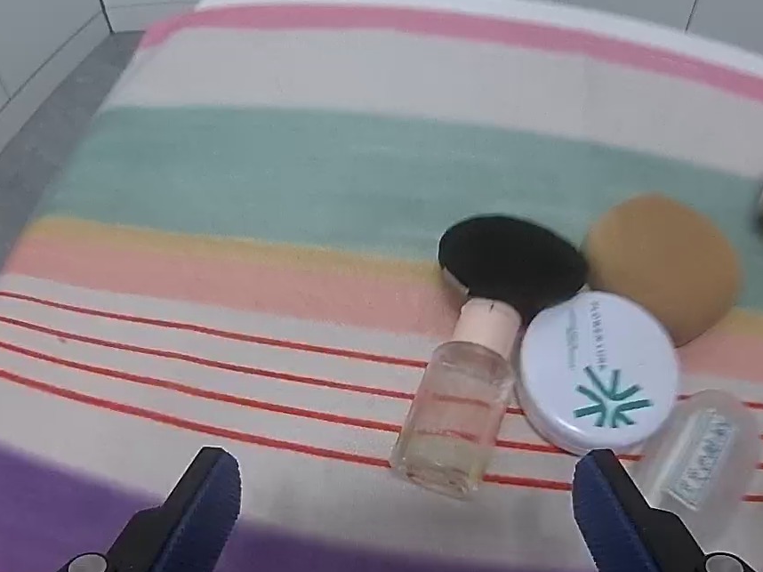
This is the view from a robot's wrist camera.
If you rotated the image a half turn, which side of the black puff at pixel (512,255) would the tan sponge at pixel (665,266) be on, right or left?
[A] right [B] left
[B]
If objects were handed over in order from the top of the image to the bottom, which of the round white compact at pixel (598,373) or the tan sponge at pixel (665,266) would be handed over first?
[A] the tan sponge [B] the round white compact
[A]
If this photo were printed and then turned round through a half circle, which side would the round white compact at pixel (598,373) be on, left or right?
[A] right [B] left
[B]
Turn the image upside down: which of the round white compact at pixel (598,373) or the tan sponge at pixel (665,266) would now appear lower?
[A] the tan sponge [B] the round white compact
[A]
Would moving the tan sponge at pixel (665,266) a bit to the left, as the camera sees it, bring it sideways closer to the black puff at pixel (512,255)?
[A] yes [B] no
[A]
